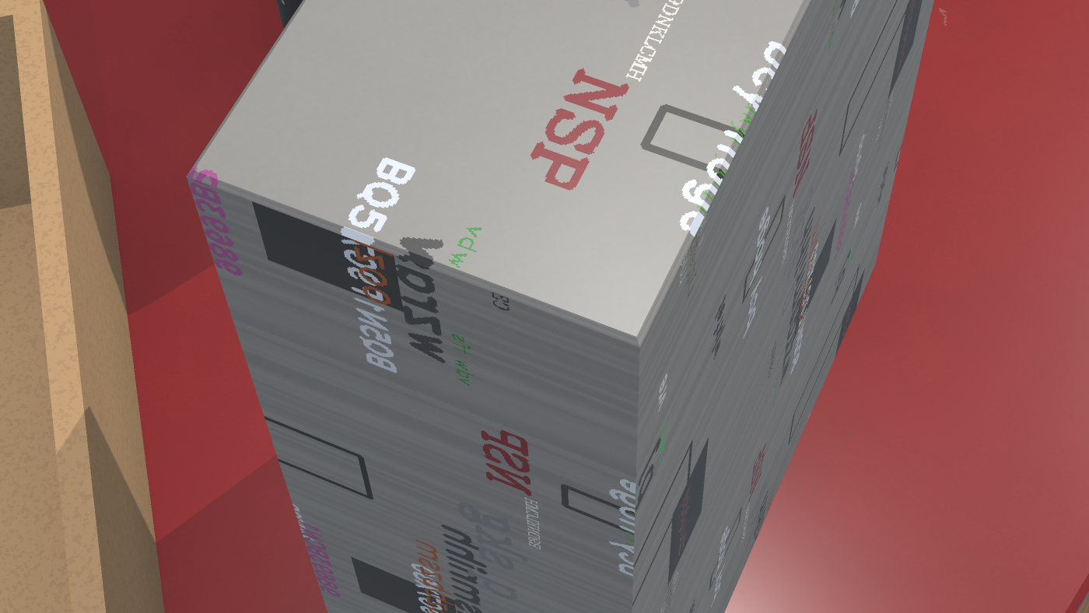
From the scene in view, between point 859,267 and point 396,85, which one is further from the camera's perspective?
point 859,267

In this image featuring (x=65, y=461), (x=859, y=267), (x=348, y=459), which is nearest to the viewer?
(x=348, y=459)

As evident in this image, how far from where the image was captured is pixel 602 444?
26.0 cm

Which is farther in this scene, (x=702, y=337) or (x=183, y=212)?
(x=183, y=212)

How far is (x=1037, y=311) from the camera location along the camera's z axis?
48.2cm

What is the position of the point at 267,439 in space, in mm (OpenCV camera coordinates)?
(-67, 32, 470)

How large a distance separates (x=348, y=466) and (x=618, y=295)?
85mm

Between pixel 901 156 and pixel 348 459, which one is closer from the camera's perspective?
pixel 348 459

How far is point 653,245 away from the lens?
0.240 meters

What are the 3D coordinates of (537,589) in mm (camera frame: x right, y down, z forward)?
(-1, 46, 315)

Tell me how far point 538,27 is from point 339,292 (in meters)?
0.044

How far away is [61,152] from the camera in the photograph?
432 mm

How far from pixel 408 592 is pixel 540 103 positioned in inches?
4.82

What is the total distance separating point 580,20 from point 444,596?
121mm

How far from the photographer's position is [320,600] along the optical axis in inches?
17.62

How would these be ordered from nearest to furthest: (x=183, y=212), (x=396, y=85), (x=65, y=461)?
(x=396, y=85) < (x=65, y=461) < (x=183, y=212)

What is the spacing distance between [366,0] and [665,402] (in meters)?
0.068

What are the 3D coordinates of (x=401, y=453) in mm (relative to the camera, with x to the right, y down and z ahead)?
(-22, 22, 293)

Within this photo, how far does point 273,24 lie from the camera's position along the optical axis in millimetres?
536

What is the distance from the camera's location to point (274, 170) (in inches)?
9.75

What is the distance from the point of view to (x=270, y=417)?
30.4 cm

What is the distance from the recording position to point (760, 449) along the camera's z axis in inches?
15.49

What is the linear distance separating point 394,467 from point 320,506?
0.111 ft
